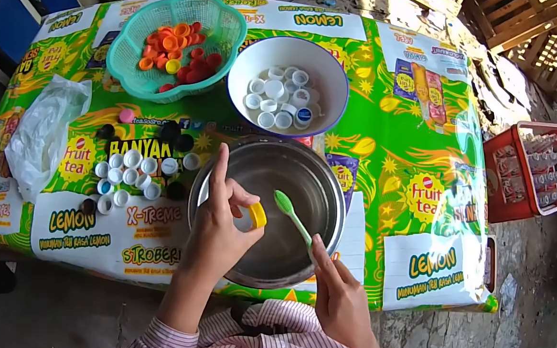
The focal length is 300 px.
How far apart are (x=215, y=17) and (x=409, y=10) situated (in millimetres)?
1785

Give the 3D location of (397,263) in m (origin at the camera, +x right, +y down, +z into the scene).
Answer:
(0.213, 0.156, 0.479)

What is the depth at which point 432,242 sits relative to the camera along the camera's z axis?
494 mm

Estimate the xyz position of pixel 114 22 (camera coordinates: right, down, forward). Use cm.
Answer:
(-40.8, -39.6, 58.8)

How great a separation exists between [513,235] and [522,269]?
0.877ft

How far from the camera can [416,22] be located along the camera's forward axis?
1.677 meters

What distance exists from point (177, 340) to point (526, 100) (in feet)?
8.437

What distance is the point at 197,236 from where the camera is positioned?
28.7cm

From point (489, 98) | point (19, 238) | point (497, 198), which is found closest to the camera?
point (19, 238)

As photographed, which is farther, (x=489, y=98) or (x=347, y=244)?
(x=489, y=98)

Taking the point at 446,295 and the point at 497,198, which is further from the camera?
the point at 497,198

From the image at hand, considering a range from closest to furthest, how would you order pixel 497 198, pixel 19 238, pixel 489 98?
pixel 19 238 → pixel 497 198 → pixel 489 98

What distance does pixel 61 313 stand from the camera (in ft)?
3.548

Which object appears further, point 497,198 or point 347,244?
point 497,198

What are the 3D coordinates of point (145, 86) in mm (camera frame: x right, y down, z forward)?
(-265, -182, 533)

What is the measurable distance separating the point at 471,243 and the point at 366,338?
0.367 m

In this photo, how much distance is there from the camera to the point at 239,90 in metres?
0.519

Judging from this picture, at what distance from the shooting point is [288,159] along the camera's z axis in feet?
1.563

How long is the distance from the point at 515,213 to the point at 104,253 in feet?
3.387

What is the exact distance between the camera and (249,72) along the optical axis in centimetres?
52.8

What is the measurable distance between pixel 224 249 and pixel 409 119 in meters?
0.471

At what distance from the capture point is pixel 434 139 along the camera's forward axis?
22.03 inches

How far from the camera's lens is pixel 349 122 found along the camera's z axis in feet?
1.824
